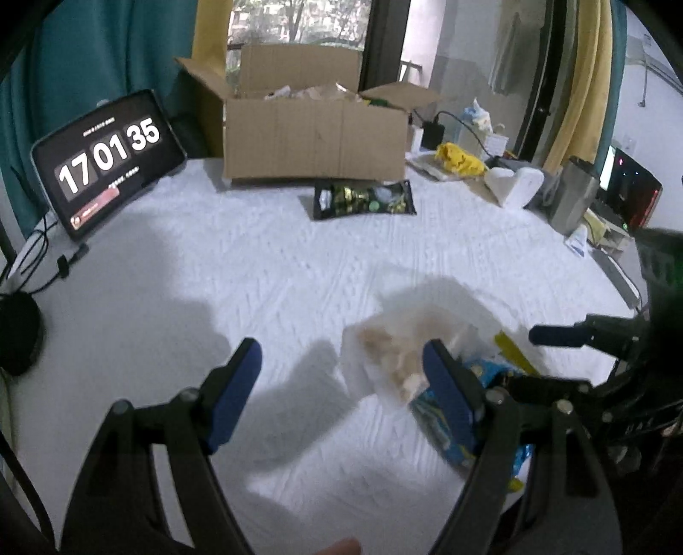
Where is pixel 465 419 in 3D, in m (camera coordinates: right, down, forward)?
(0.039, 0.045, 0.066)

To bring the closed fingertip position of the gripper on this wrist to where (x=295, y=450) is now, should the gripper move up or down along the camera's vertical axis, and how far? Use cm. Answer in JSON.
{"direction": "down", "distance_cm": 7.1}

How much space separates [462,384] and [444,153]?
477 millimetres

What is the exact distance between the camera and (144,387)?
0.134 meters

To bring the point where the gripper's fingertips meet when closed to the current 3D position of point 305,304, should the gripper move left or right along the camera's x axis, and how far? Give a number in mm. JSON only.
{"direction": "left", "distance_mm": 29}

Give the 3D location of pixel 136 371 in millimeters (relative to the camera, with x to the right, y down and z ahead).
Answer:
(-150, 71, 140)

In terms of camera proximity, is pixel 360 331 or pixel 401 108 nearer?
pixel 360 331

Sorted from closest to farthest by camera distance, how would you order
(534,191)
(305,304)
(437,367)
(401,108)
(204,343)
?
(437,367), (204,343), (305,304), (401,108), (534,191)

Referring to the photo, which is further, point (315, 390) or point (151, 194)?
point (151, 194)

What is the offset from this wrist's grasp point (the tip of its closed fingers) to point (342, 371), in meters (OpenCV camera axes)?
(0.002, 0.032, 0.045)

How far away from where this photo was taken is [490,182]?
42.6cm

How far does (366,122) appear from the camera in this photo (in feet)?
1.055

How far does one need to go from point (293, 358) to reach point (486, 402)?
137mm

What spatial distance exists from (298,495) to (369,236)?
0.260 meters

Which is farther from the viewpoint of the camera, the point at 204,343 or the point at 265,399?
the point at 204,343

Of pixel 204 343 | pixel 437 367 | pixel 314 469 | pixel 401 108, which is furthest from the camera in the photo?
pixel 401 108

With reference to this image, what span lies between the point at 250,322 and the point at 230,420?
12.5 cm

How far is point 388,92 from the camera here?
1.402 feet

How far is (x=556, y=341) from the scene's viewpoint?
0.156 metres

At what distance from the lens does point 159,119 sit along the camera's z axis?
30.7 cm

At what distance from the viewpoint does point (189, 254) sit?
0.771 ft

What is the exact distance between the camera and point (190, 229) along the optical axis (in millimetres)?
263

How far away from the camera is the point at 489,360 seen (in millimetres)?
156

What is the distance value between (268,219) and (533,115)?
1.183m

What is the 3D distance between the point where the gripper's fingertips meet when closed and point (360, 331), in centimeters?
6.7

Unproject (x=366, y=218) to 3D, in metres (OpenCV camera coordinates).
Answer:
(0.032, -0.071, 0.323)

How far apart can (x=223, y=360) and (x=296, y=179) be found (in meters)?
0.299
